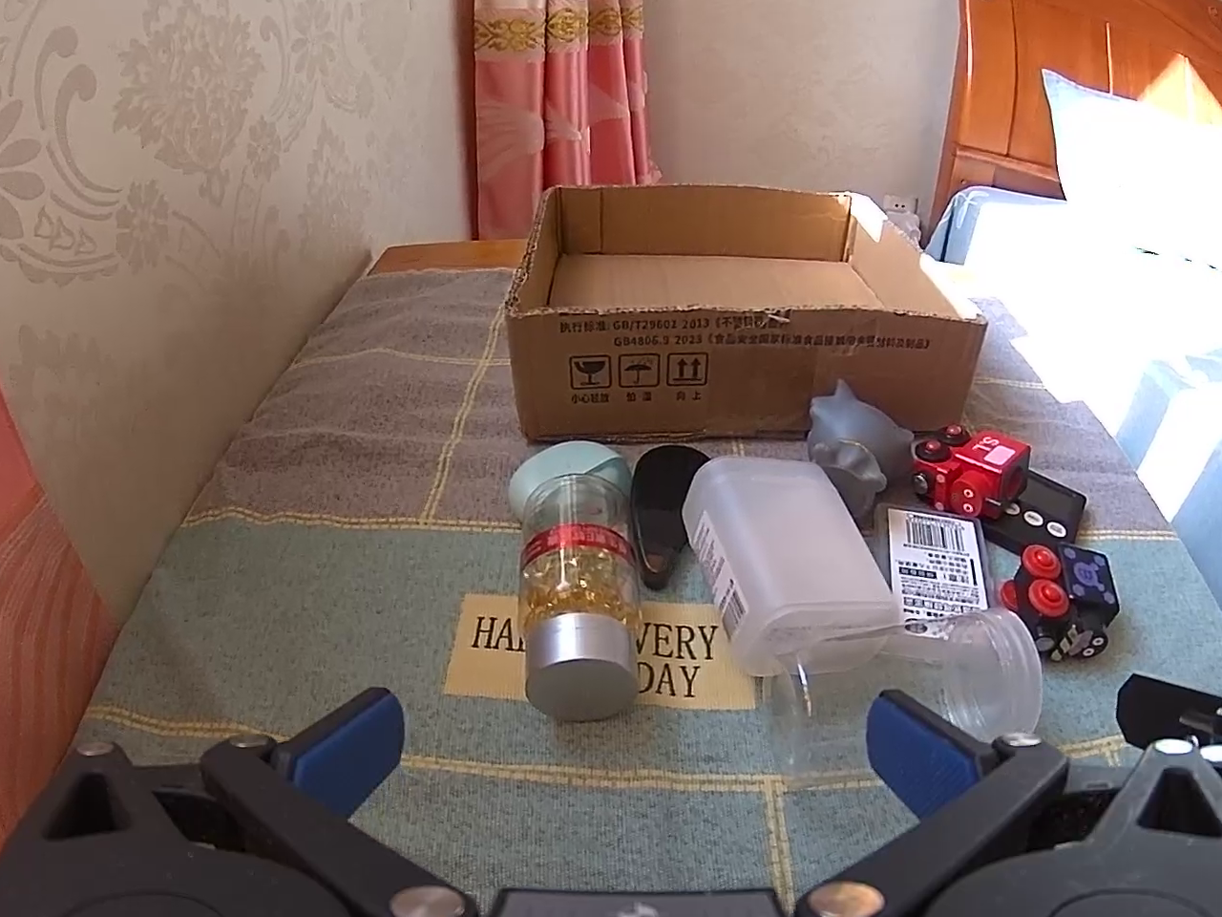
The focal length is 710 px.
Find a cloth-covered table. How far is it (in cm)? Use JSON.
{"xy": [310, 554], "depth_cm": 32.0}
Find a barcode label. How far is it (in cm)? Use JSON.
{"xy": [936, 559], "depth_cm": 30.7}
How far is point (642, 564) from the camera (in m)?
0.310
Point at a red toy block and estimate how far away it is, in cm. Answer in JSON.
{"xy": [975, 468], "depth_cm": 32.4}
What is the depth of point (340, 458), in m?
0.366
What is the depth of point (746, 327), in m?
0.338
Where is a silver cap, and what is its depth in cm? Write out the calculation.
Pixel: (582, 666)
Opposite edges: (526, 669), (636, 664)
Apparent size = √((636 - 526)² + (669 - 664)²) = 110 px
Physical size ≈ 3.7 cm
Depth = focal length · physical size / apparent size = 710 · 3.7 / 110 = 23.9 cm
